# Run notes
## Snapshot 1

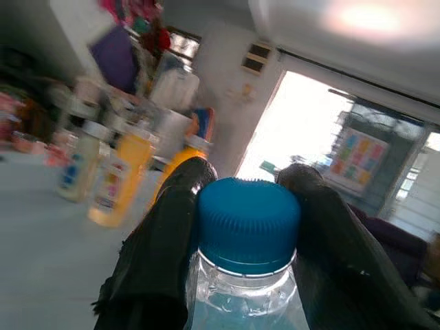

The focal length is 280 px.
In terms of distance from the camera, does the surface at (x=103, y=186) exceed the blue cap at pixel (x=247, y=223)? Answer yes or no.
yes
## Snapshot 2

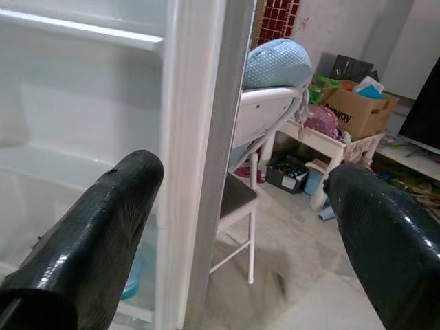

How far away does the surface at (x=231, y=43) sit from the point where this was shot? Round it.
12 in
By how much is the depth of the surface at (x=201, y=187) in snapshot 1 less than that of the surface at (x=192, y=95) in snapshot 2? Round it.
8 in
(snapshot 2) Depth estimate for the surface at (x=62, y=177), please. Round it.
16 in
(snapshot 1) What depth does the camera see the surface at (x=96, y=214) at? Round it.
17 in
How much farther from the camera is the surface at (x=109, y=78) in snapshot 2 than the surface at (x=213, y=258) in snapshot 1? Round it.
12 in
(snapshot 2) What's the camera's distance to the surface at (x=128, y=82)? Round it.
14 in
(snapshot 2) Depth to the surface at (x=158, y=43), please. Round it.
11 in
